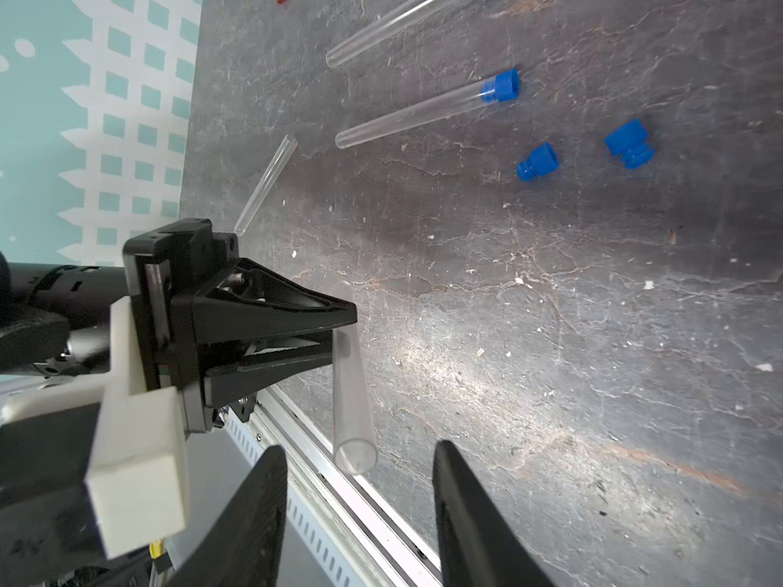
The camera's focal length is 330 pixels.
tool tip to the bare tube at pixel <378, 33> along axis (centimetres)	29.0
end effector line-up move for the bare tube at pixel <378, 33> (centimetres)	right: 1.7 / up: 14.3
